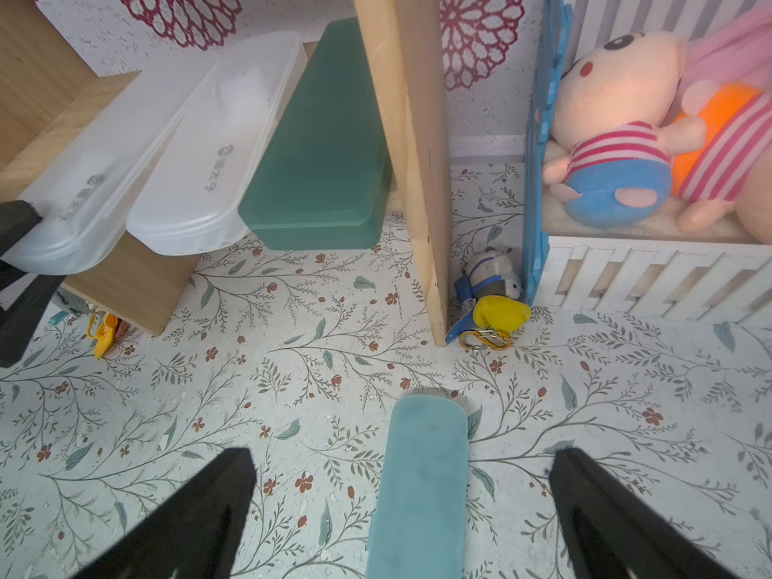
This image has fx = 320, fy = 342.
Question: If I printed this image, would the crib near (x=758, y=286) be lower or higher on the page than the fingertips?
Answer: higher

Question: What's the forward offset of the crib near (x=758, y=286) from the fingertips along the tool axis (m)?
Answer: 0.18 m

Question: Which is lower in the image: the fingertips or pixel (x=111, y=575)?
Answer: pixel (x=111, y=575)

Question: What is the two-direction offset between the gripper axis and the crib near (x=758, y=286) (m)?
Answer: right: 0.29 m and down: 0.03 m

